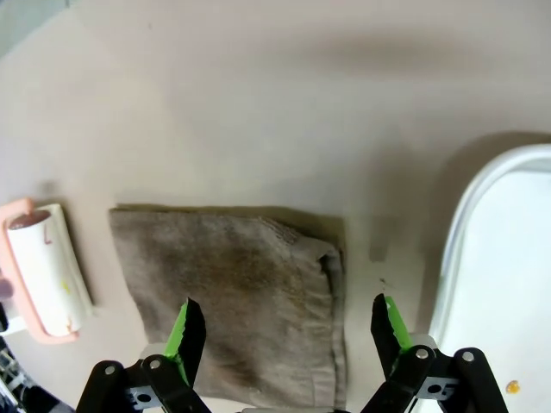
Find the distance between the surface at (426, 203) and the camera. From the lens, the surface at (426, 203) is about 149 mm away.
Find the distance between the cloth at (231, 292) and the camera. From the lens, the cloth at (231, 292) is about 187 mm away.
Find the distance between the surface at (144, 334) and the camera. From the lens, the surface at (144, 334) is about 249 mm away.
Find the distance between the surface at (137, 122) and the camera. From the lens, the surface at (137, 122) is about 184 mm away.
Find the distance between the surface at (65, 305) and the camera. From the lens, the surface at (65, 305) is about 213 mm away.
